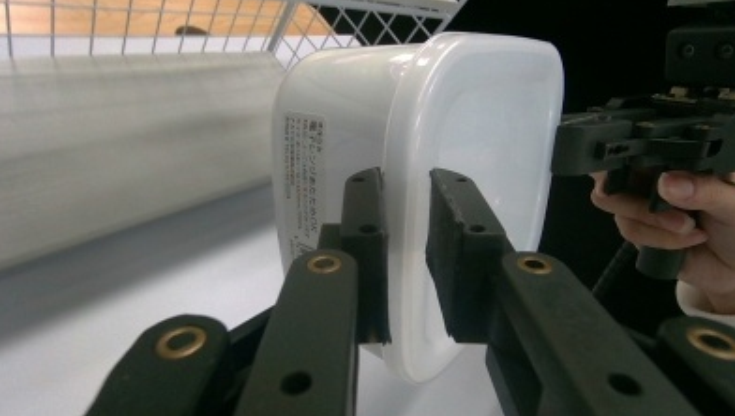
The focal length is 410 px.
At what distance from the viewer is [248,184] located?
357 millimetres

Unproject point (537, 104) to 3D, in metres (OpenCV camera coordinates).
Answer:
(0.076, -0.047, 0.181)

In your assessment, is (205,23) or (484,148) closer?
(484,148)

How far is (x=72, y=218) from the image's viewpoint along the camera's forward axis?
0.27 m

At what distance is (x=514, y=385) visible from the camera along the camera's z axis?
2.80 inches

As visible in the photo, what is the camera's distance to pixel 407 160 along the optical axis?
114 mm

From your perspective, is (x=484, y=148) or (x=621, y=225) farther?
(x=621, y=225)

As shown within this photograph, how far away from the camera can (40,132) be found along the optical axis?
28.4cm

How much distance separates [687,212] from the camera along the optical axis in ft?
0.72

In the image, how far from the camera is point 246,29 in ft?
1.60

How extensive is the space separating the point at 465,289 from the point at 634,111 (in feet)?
0.67

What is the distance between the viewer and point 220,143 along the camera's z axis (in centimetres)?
36.3

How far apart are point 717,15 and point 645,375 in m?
0.25

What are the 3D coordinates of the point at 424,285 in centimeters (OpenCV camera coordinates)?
(2.0, 2.7, 13.9)

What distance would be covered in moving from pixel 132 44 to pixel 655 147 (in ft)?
1.38

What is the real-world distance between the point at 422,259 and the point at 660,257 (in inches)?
7.82

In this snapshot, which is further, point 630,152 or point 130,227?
point 130,227

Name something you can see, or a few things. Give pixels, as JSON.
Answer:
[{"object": "container", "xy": [469, 130]}]
